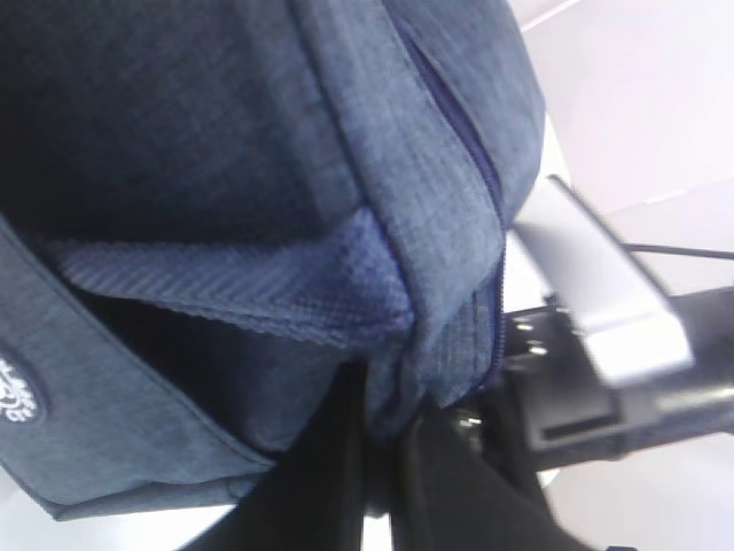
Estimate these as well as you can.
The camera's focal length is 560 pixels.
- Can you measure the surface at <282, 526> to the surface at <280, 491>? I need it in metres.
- about 0.008 m
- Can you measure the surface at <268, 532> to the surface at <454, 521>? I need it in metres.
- about 0.021 m
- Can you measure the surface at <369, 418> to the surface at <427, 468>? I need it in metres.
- about 0.020 m
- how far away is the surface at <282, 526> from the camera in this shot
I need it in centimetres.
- about 6.5 cm
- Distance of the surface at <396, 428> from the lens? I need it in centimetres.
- about 9.1 cm
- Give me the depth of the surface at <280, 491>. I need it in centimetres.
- about 7.3 cm
